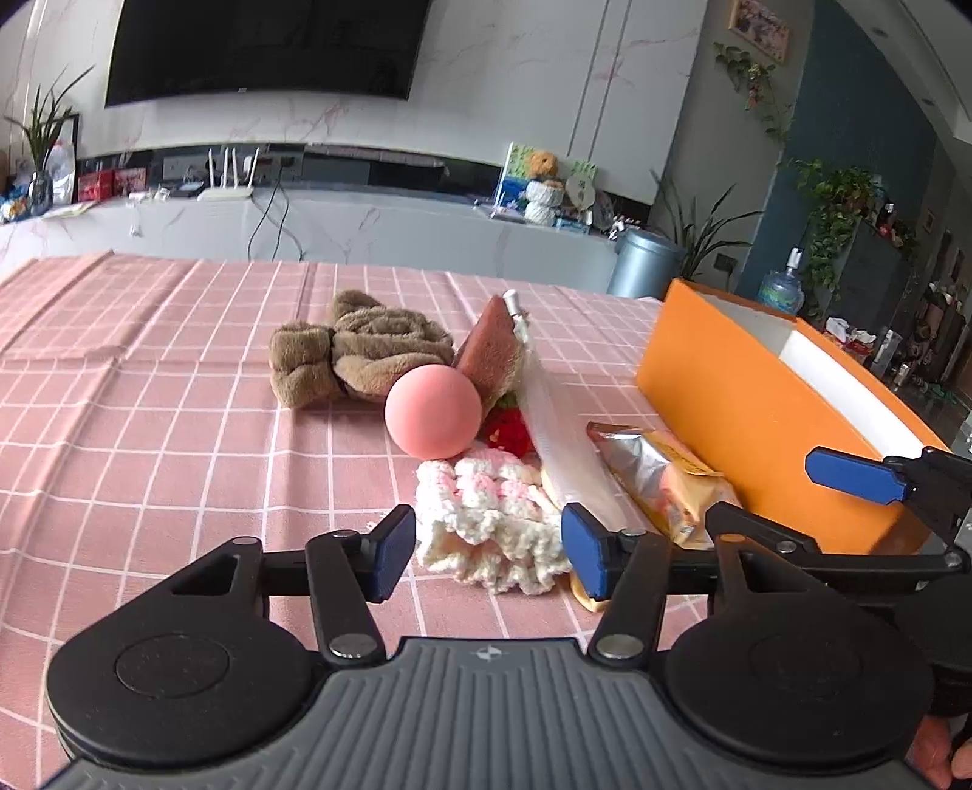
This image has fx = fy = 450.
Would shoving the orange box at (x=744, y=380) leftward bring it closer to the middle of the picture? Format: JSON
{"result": "yes"}
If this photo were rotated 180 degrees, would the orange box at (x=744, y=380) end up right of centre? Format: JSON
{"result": "no"}
